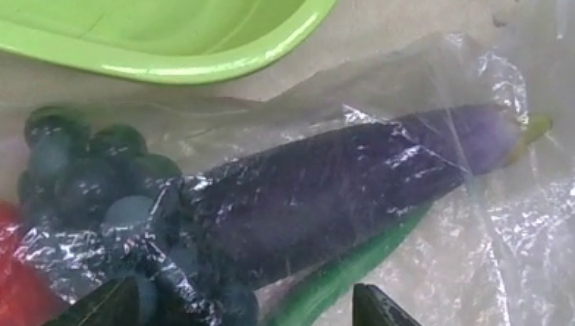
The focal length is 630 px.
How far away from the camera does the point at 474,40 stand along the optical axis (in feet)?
1.036

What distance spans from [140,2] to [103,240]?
126 millimetres

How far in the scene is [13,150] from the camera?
23.9cm

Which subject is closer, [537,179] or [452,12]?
[537,179]

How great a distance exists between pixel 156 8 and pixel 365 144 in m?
0.110

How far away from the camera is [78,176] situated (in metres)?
0.179

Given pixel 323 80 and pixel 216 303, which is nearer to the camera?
pixel 216 303

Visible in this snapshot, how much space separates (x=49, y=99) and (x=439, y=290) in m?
0.181

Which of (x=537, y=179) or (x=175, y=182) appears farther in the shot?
(x=537, y=179)

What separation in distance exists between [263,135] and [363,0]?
8.3 cm

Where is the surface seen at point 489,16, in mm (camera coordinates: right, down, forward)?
(100, -72, 320)

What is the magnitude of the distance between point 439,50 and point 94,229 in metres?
0.196

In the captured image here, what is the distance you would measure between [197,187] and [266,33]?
0.173 ft

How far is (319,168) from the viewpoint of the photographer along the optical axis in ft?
0.701

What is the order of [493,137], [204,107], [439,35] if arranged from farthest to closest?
[439,35]
[204,107]
[493,137]

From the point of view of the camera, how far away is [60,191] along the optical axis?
0.178m

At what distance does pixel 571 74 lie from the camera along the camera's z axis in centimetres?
24.5

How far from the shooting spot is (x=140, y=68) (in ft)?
0.603

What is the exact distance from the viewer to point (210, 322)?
179 millimetres

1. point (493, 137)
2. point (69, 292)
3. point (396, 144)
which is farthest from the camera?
point (493, 137)

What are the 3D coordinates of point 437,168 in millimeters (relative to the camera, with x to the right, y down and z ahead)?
(53, 2, 223)

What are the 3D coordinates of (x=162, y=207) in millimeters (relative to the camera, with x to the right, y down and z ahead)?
(-36, 13, 182)

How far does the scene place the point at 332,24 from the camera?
0.963ft
